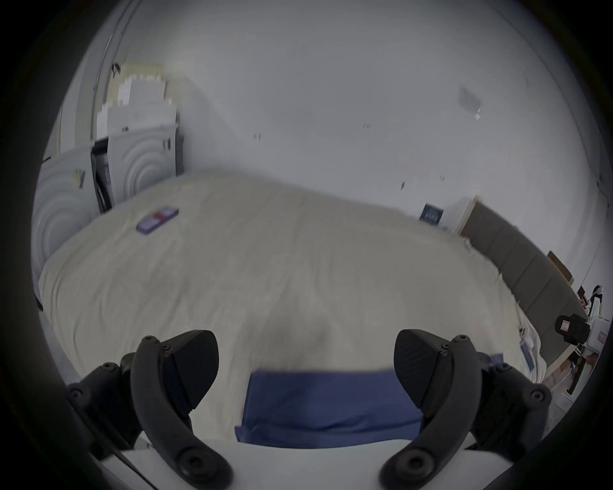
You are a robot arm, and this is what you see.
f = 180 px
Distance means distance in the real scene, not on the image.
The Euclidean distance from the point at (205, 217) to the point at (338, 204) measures 0.647 metres.
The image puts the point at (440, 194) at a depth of 1.018 metres.
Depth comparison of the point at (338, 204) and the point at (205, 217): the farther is the point at (338, 204).
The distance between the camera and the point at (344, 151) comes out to 0.984 metres.
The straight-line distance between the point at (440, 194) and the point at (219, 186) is 1.405 metres.
